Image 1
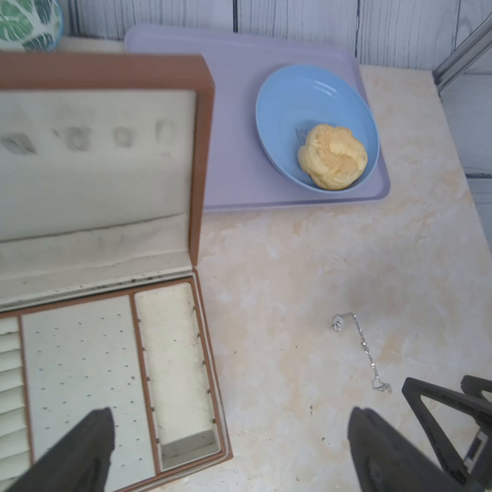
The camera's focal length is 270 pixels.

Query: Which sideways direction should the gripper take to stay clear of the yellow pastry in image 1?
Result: left
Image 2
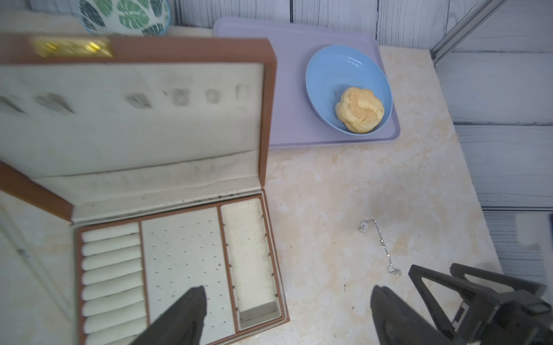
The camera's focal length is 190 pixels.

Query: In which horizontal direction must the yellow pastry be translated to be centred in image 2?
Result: left
